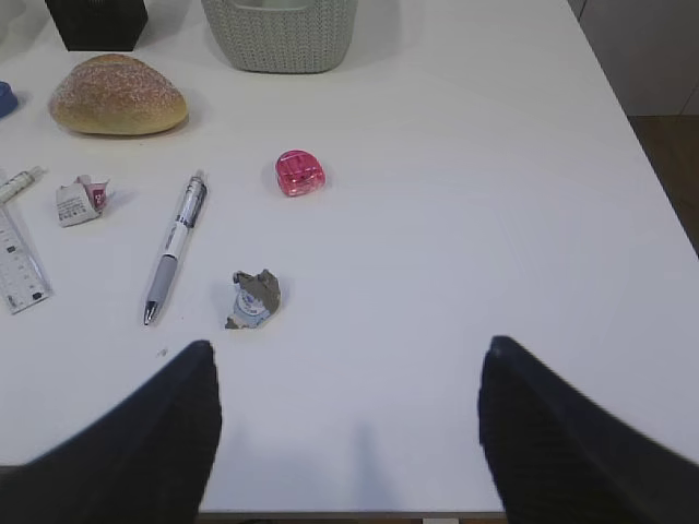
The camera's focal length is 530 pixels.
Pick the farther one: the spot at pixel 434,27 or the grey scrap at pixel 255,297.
The spot at pixel 434,27.
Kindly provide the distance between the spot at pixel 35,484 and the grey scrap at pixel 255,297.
Approx. 0.297 m.
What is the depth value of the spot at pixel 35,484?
Approx. 0.068 m.
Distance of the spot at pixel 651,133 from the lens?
Approx. 1.672 m.
